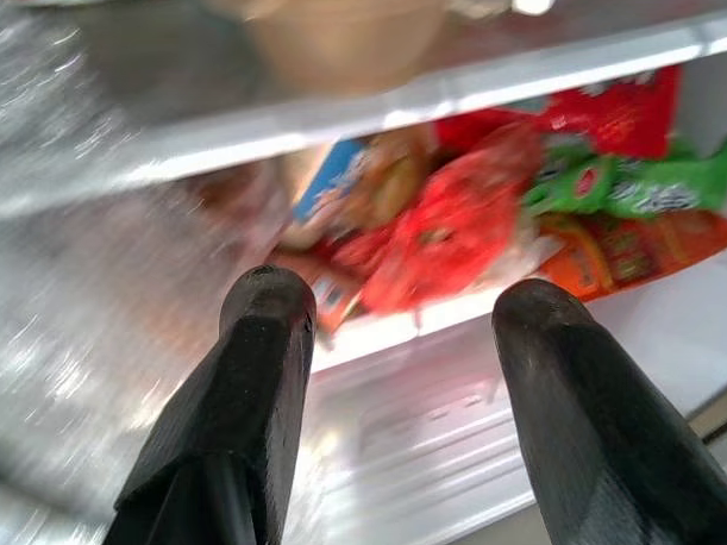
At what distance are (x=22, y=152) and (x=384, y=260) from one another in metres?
0.250

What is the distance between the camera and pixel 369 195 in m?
0.360

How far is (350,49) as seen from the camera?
18.7cm

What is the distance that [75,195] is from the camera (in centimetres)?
15.2

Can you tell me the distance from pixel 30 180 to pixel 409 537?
0.557 meters

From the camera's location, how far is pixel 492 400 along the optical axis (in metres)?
0.605

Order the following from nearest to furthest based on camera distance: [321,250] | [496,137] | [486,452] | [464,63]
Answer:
[464,63], [496,137], [321,250], [486,452]

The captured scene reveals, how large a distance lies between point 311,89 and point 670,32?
0.213 meters

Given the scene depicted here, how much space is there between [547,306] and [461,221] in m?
0.261

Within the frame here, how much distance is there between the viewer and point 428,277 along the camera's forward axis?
36.0 centimetres

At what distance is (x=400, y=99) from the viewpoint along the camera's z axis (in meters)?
0.212

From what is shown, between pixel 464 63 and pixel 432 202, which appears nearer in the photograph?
pixel 464 63

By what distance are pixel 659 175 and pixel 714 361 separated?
0.847ft

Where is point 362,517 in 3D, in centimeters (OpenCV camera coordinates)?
(-0.1, 29.1, 56.9)

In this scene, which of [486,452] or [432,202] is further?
[486,452]

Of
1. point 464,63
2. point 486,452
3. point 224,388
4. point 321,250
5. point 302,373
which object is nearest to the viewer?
point 224,388

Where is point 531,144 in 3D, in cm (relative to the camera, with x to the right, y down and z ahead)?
(11.9, -9.0, 33.9)

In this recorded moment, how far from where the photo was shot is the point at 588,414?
0.205 feet

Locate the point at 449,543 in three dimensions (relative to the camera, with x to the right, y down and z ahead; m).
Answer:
(0.103, 0.324, 0.570)

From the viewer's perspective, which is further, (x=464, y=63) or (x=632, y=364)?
(x=464, y=63)

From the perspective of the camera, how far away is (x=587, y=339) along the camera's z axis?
73 mm

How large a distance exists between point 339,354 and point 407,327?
61 mm

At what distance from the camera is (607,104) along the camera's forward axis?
0.322 metres
